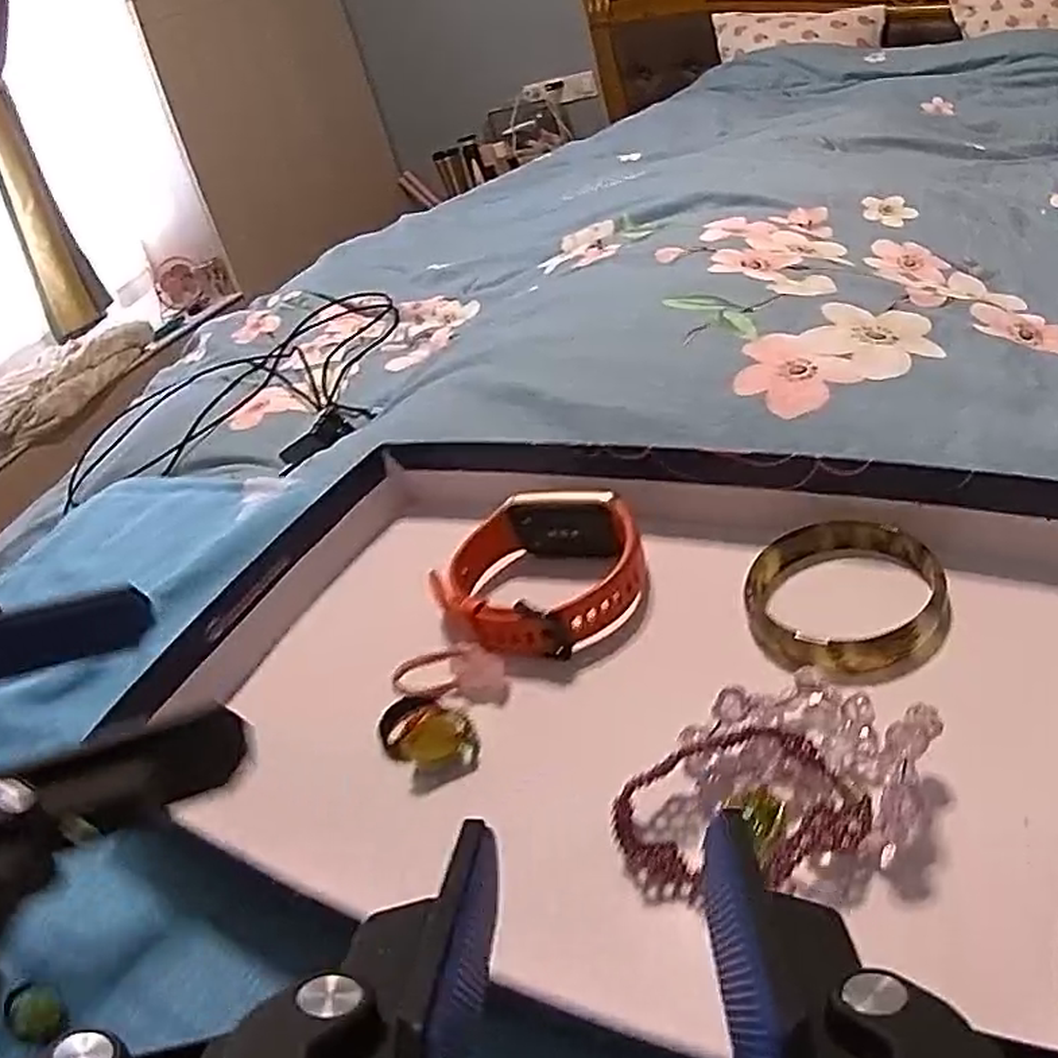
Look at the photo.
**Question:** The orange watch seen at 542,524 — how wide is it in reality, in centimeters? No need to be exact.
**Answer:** It measures about 7 cm.

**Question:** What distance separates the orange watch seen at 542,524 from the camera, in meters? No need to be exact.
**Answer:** That's 0.29 m.

